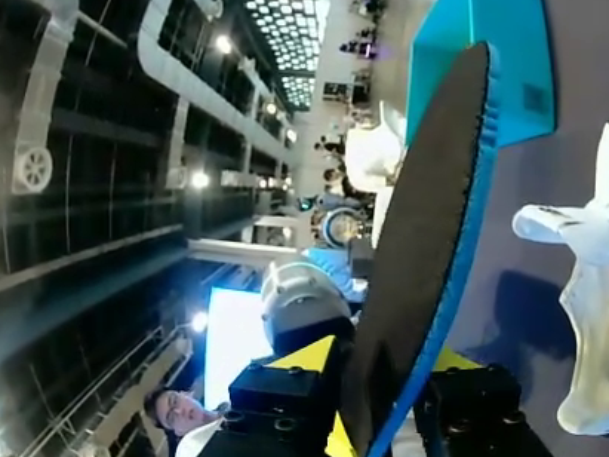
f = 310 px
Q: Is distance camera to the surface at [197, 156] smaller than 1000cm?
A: yes
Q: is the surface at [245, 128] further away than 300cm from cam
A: yes
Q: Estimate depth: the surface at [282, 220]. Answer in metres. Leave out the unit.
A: 7.820
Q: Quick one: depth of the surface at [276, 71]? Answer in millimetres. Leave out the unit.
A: 7595
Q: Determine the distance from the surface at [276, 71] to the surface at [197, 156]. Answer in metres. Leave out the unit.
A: 3.017
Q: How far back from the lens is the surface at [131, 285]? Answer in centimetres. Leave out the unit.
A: 543.3
